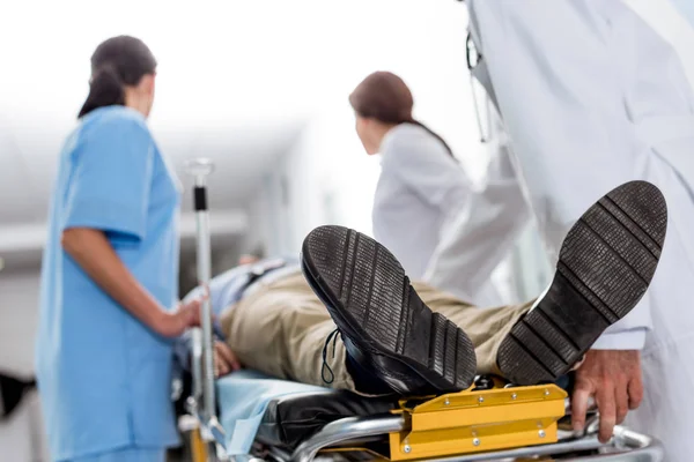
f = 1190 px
the patient on stretcher vs the metal pole farther:
the metal pole
viewer distance to the spot at pixel [45, 1]:
3.02 m
depth of the spot at pixel [545, 67]:
2.58 m
